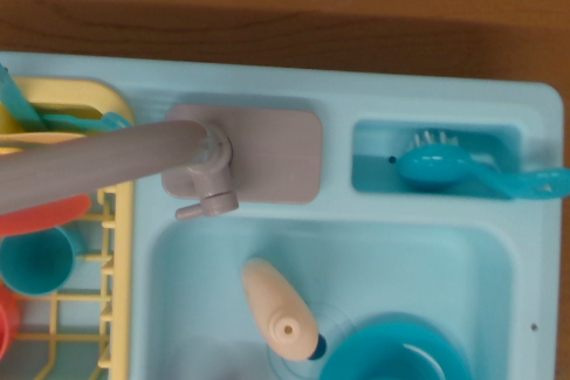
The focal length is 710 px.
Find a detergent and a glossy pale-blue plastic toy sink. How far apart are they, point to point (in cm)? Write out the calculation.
Detergent: at (276, 308), depth ≈ 36.5 cm
Glossy pale-blue plastic toy sink: at (526, 268), depth ≈ 39.0 cm
Offset in the image plane ≈ 13.7 cm
Depth offset = 39.0 - 36.5 = 2.5 cm
Straight-line distance = √(offset in the image plane² + depth offset²) = √(13.7² + 2.5²) = 13.9 cm
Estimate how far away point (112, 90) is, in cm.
38.1
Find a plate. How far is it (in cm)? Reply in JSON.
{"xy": [343, 374], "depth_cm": 43.5}
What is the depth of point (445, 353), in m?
0.436
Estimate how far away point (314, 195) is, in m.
0.376
